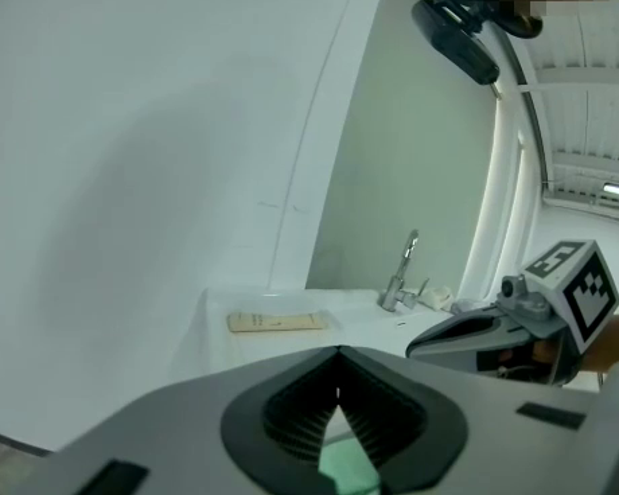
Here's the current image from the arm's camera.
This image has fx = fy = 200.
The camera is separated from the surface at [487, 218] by 126 cm.
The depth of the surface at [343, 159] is 67 cm.
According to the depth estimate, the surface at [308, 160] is 43 cm from the camera.
